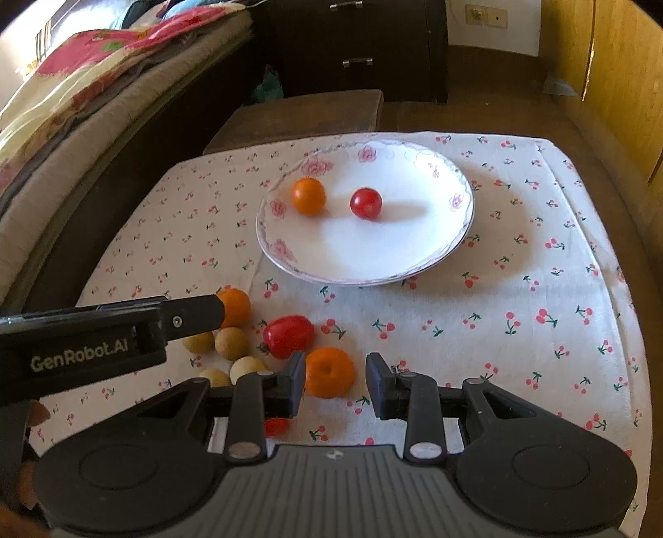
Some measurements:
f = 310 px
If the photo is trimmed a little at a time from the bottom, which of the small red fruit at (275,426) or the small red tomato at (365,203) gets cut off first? the small red fruit
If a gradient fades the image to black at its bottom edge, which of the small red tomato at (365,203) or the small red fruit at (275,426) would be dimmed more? the small red fruit
